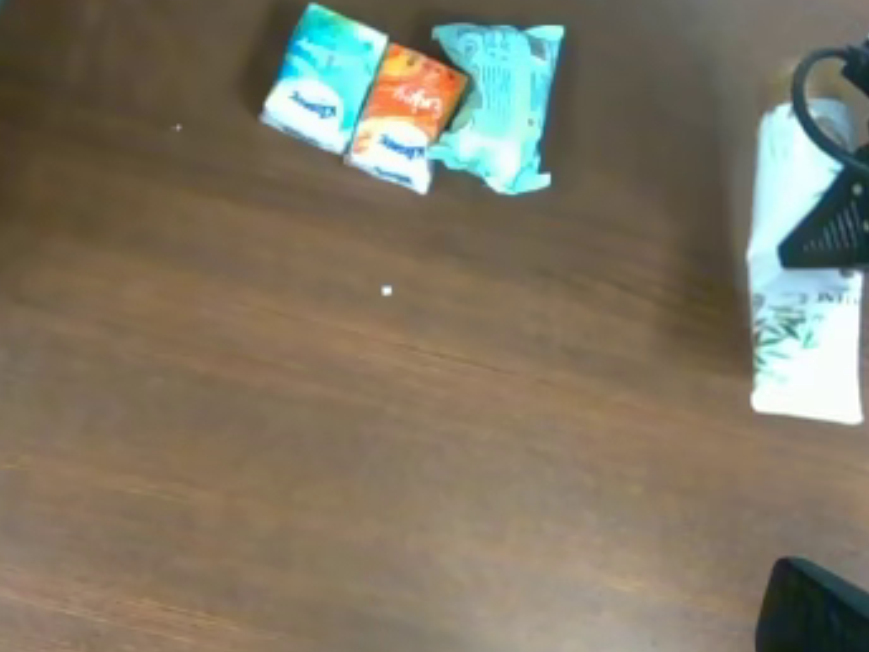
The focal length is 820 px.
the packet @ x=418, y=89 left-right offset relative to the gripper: 32 millimetres to the right
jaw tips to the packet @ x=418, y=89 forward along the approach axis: 408 millimetres
